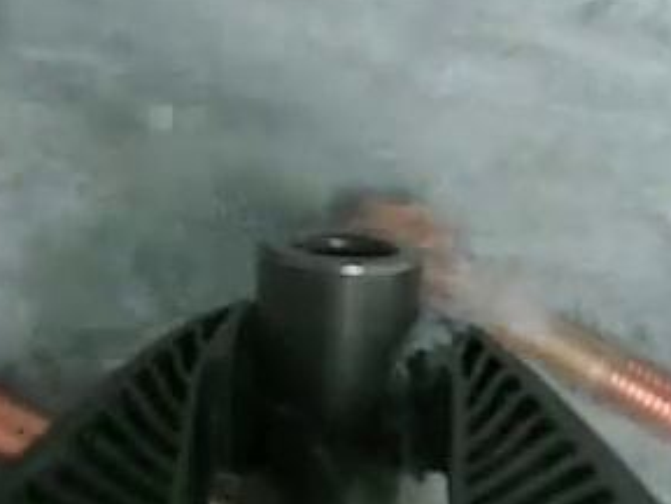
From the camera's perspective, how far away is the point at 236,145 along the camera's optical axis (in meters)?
0.186

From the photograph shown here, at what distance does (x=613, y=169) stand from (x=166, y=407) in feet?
0.331

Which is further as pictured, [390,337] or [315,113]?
[315,113]

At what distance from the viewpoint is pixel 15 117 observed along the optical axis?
0.190 metres

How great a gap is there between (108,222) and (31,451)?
84 millimetres

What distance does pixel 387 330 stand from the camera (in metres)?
0.122

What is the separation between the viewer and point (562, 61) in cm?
19.0

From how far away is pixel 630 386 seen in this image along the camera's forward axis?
159 millimetres

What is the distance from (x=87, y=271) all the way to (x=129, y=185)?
0.017 m

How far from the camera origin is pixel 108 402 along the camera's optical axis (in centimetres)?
10.8

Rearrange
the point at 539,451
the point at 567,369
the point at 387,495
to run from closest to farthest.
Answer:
1. the point at 539,451
2. the point at 387,495
3. the point at 567,369

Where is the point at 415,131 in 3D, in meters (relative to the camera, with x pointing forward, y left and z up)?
(0.185, -0.014, 0.021)

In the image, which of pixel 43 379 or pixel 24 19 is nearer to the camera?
pixel 43 379

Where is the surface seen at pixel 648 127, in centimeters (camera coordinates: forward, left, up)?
(18.4, -5.6, 2.2)

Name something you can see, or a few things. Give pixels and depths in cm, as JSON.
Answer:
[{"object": "sleeve", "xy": [332, 302], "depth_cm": 11.9}]

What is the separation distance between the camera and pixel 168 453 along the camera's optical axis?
0.105 metres

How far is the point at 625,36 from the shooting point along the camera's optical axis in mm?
192
